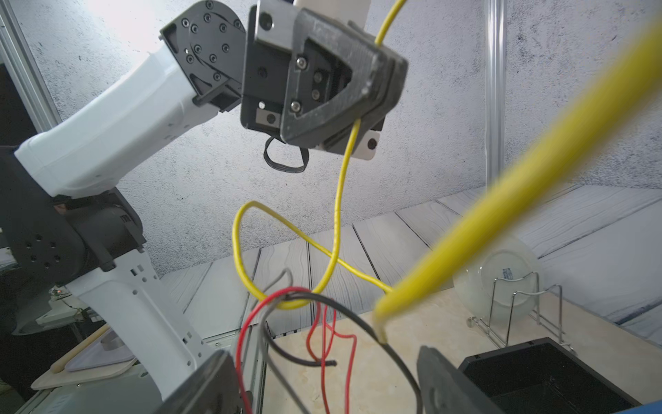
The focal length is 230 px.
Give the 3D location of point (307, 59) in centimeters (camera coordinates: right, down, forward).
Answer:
(-1.1, -8.3, 12.8)

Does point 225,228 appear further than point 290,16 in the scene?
Yes

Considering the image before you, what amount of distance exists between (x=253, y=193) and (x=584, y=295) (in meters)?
0.771

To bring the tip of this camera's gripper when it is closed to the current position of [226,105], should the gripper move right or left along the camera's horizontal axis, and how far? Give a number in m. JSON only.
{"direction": "left", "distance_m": 0.109}

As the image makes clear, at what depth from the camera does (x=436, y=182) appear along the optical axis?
64.0 cm

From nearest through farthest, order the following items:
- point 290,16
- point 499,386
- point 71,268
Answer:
1. point 290,16
2. point 71,268
3. point 499,386

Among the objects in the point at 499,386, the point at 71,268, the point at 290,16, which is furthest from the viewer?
the point at 499,386

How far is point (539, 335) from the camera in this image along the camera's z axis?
1.465 ft

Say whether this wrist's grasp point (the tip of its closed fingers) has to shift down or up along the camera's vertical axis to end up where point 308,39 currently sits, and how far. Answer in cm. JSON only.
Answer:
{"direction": "up", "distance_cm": 13.9}

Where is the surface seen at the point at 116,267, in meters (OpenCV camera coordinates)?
(-0.239, 0.049, 0.263)

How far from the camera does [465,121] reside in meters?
0.612

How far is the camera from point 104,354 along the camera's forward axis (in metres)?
0.616

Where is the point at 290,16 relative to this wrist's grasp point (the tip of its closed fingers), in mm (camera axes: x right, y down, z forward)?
(-20, -155, 32)

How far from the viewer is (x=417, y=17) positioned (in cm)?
53.5

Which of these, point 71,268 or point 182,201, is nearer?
point 71,268

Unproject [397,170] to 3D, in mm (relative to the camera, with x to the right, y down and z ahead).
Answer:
(188, -122, 614)

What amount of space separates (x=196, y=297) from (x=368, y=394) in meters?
0.475

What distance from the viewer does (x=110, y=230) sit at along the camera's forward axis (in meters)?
0.261

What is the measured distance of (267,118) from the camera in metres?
0.154

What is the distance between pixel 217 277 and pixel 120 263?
14.75 inches

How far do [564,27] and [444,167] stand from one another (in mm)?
314

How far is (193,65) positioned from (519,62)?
0.687 m

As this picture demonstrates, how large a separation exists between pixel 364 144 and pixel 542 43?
0.612 m

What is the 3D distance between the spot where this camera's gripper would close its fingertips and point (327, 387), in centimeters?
42.3

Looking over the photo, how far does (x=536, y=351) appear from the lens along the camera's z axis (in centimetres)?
34.8

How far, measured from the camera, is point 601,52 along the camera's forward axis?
1.332ft

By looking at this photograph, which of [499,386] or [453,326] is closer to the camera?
[499,386]
